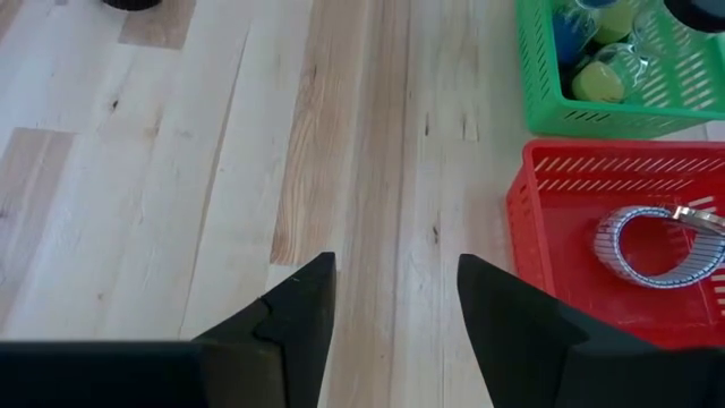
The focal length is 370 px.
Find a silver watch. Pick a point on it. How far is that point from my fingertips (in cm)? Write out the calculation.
Where the fingertips would meet: at (398, 268), depth: about 10.9 cm
Silver watch: at (698, 266), depth: about 21.9 cm
Forward = object depth - fingertip depth = 21.9 - 10.9 = 11.0 cm
Right of the fingertips: about 19.0 cm
Down from the fingertips: about 1.8 cm
Straight-line distance = sqrt(forward^2 + right^2 + down^2) = sqrt(11.0^2 + 19.0^2 + 1.8^2) = 22.0 cm
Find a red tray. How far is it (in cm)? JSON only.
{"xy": [582, 179], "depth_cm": 23.1}
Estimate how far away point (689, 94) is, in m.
0.245
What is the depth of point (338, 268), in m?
0.228
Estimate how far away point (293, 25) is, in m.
0.279
